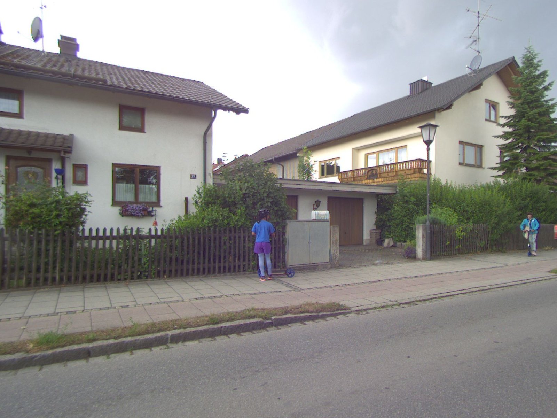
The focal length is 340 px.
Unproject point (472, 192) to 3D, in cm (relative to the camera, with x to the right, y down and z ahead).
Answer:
(761, -62, 1353)

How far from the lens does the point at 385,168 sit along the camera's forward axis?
20.0 meters

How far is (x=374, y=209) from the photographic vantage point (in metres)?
17.8

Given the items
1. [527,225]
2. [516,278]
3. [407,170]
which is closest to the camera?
[516,278]

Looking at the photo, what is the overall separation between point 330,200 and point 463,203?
5664 millimetres

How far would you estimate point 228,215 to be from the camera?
26.2ft

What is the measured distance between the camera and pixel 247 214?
8178 mm

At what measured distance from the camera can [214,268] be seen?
7.87 metres

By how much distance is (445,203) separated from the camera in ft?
47.4

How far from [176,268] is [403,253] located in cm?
778

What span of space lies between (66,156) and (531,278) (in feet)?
41.7

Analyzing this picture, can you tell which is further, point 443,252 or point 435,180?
point 435,180

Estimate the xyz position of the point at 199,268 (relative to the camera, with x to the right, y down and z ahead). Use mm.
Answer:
(-1788, 1285, 7696)

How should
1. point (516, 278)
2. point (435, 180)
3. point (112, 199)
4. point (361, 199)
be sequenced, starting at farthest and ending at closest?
point (361, 199) → point (435, 180) → point (112, 199) → point (516, 278)

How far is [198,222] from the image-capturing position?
765 cm

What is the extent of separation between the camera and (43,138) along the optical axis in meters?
9.15

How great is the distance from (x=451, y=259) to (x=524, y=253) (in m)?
3.70

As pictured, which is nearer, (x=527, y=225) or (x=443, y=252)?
(x=443, y=252)

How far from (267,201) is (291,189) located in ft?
23.4

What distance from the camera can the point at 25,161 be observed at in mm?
9561

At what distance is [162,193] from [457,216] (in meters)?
11.1

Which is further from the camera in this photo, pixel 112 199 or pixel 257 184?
pixel 112 199

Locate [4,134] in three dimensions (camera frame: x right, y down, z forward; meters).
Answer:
(-6.98, -1.82, 8.66)
